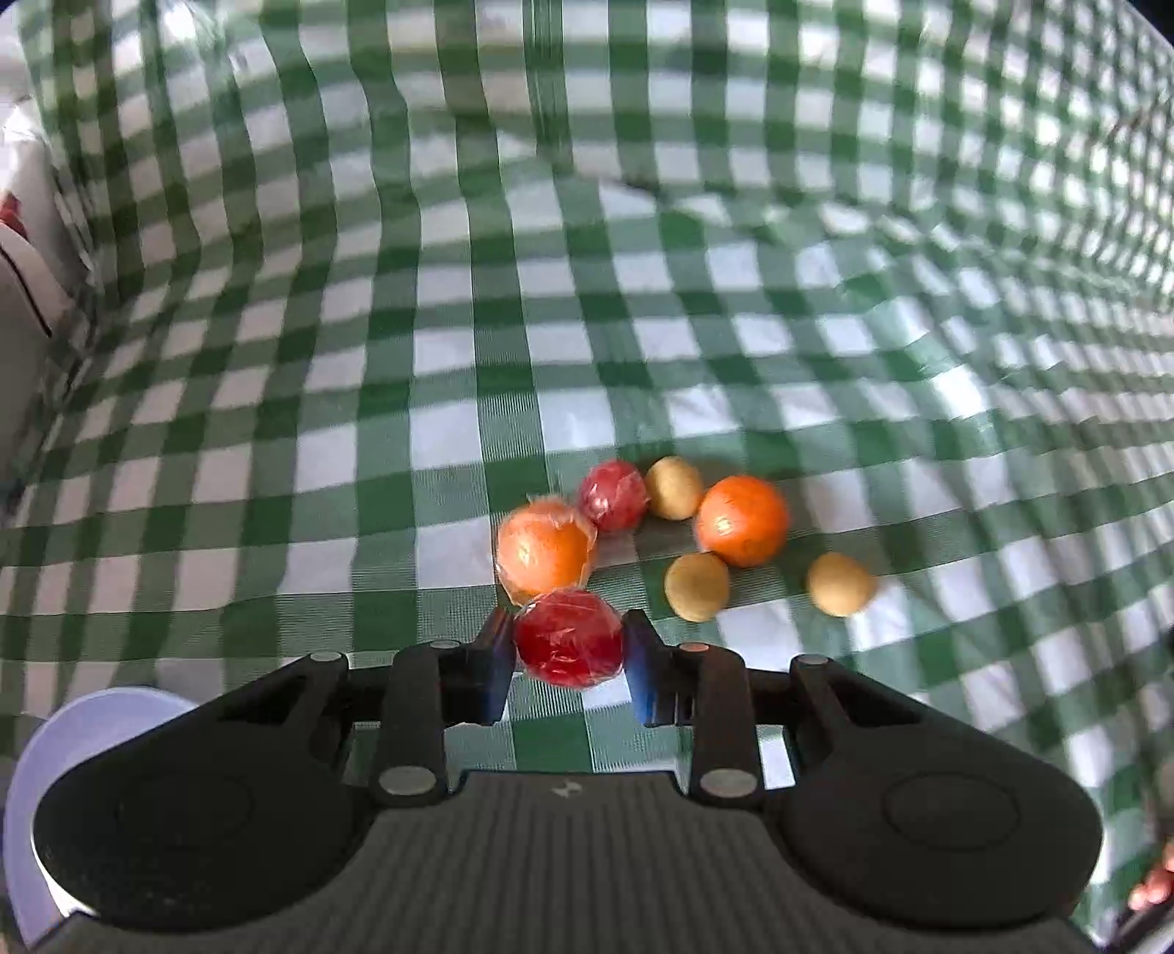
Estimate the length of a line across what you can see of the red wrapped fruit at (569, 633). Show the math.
Physical span: about 2.5 cm
Edges: (569, 588), (569, 687)
Span in pixels = 687 - 588 = 99 px
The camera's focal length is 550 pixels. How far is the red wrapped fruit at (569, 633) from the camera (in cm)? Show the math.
Depth = focal length * physical span / span in pixels = 550 * 2.5 / 99 = 13.9 cm
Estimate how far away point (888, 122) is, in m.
0.321
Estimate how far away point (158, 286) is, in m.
0.312
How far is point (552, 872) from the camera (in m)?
0.046
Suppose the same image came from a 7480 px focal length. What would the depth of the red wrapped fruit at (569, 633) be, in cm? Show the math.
Depth = focal length * physical span / span in pixels = 7480 * 2.5 / 99 = 188.9 cm
